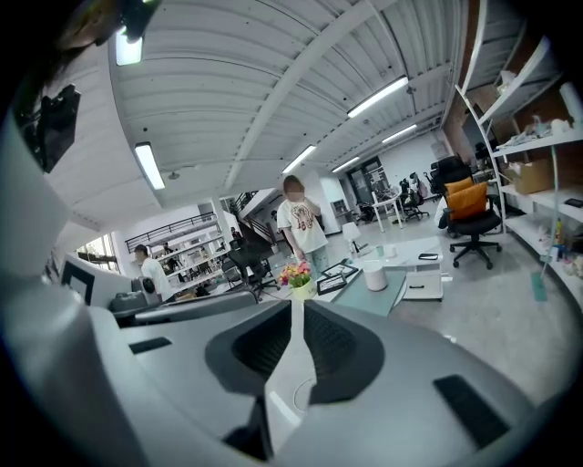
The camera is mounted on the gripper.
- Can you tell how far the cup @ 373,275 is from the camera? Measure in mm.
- roughly 467 millimeters
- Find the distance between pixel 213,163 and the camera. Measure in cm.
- roughly 246.7 centimeters
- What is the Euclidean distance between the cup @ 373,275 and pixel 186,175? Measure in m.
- roughly 3.790 meters
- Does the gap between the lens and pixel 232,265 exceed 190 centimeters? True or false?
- true
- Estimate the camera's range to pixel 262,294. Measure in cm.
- roughly 254.0 centimeters
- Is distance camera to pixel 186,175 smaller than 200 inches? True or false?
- true
